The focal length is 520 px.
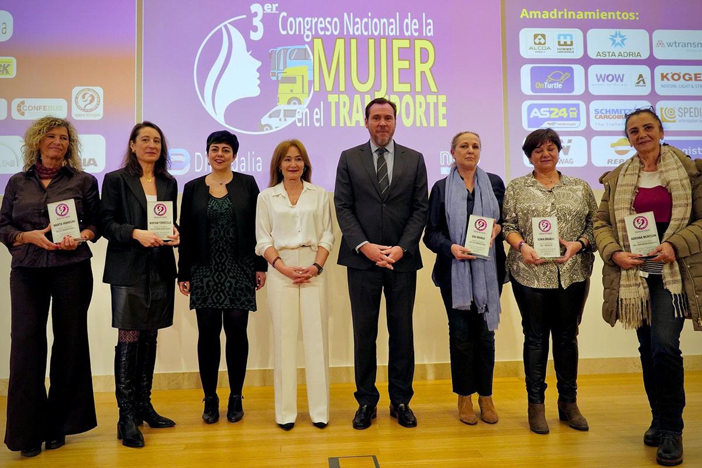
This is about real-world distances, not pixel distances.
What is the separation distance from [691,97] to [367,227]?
10.9ft

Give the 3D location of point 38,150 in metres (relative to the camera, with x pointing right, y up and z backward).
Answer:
(-1.65, 0.44, -2.73)

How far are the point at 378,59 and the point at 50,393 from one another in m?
3.21

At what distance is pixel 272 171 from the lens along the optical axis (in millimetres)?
3160

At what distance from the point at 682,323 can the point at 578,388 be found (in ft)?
5.35

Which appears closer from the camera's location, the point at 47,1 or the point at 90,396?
the point at 90,396

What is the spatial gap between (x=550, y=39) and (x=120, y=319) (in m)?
3.86

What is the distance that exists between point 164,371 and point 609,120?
4107 mm

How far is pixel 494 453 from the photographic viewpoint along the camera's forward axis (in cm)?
249

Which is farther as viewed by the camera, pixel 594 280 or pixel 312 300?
pixel 594 280

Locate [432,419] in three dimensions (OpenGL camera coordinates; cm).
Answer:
(49, -110, -307)

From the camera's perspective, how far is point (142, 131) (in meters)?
2.94

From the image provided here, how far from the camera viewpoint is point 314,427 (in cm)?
295

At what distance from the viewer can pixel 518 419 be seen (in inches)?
120

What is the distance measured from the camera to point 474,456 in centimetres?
246

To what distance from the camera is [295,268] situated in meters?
2.95

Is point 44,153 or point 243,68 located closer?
point 44,153

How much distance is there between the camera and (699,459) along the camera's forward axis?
2.39m

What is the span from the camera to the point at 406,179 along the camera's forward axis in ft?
9.94

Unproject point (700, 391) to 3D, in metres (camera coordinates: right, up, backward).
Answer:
(2.47, -1.11, -3.65)

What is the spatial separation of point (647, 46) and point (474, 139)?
243cm
